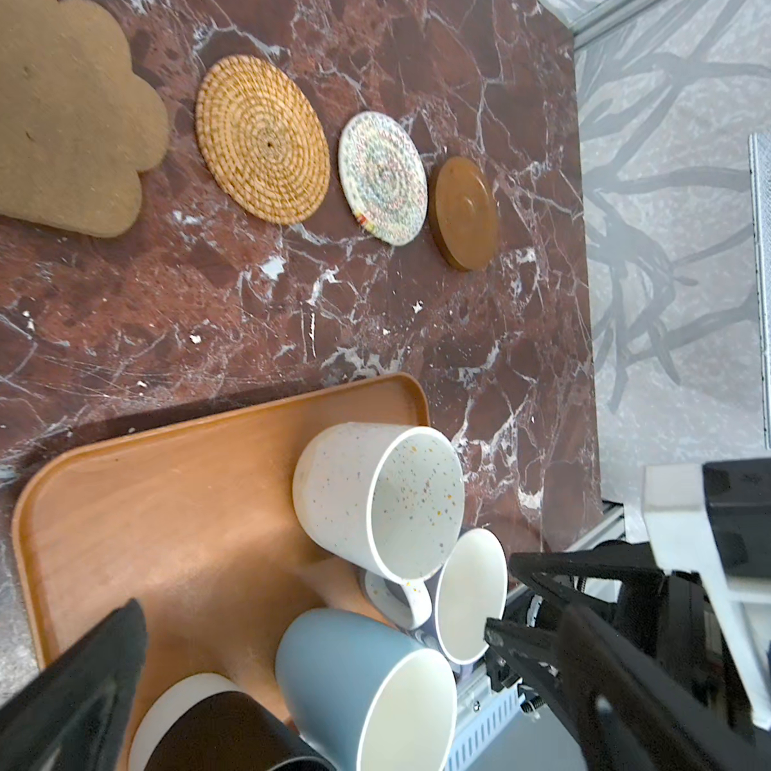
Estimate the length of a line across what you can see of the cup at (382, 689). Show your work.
Real size ≈ 11.0 cm
Opposite edges: (281, 689), (455, 689)
Apparent size = 455 - 281 = 174 px
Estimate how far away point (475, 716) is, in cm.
45.0
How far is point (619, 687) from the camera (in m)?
0.073
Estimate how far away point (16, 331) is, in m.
0.220
